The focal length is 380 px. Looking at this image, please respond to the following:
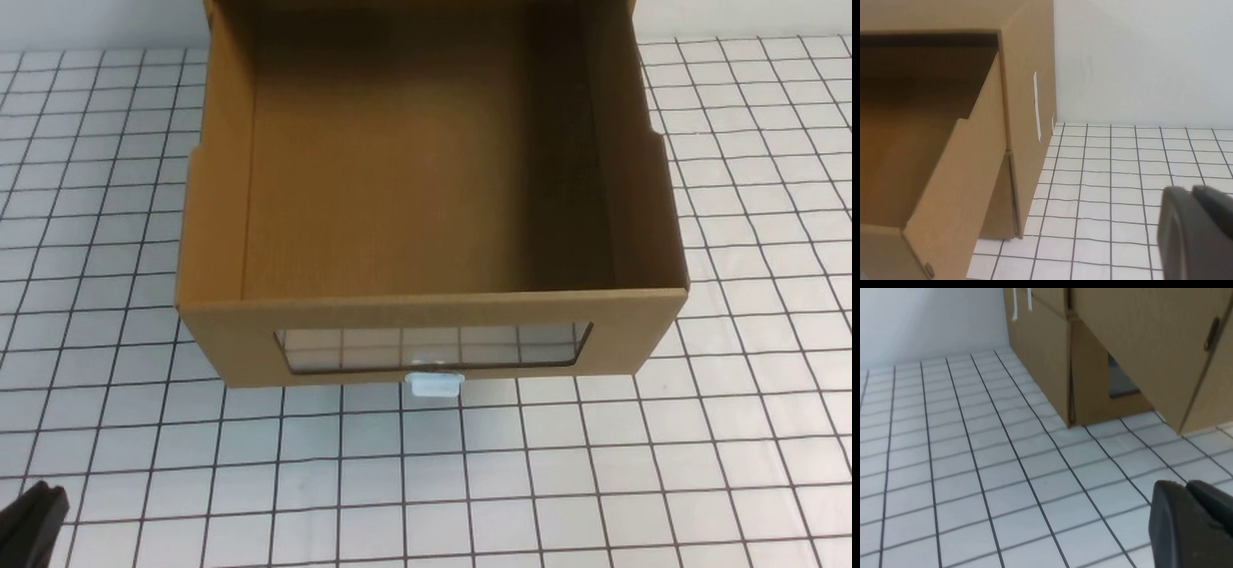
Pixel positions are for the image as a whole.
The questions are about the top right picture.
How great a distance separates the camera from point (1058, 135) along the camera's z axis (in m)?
0.762

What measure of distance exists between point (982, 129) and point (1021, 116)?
0.132 m

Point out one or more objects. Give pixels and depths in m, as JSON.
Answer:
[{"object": "outer cardboard sleeve", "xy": [1028, 61], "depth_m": 0.499}, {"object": "plain white wall", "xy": [1148, 47], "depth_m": 0.691}]

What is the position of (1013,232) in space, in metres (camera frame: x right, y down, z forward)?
(-0.044, 0.124, 0.507)

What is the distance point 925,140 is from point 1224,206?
1.354ft

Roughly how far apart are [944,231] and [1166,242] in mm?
207

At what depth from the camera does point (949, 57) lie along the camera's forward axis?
20.89 inches

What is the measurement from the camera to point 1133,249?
0.496 meters

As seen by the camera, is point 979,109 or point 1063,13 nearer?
point 979,109

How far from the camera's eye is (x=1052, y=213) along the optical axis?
56.1 centimetres

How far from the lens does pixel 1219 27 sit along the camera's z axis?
65.3 cm

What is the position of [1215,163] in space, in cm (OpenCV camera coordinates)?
(28.4, 4.0, 65.3)

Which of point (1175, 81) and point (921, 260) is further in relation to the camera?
point (1175, 81)

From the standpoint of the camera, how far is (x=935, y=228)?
0.266m

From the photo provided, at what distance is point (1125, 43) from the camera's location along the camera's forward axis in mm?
694

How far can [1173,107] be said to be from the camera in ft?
2.445

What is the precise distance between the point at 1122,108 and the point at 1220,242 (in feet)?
2.311
